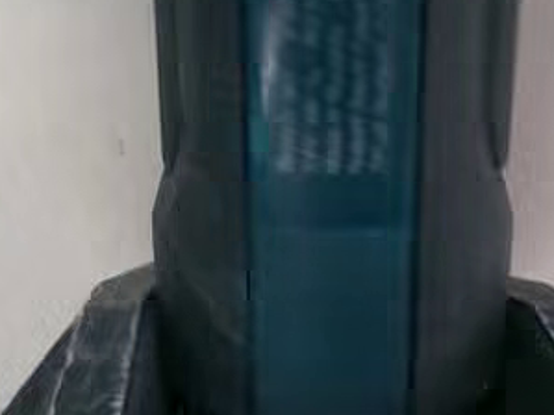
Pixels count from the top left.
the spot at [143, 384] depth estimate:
0.071 m
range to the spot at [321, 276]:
0.064 m
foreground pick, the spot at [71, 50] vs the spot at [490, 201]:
the spot at [490, 201]
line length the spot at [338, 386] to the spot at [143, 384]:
0.019 m
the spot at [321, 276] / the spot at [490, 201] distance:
0.019 m
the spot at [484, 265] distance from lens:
0.071 m
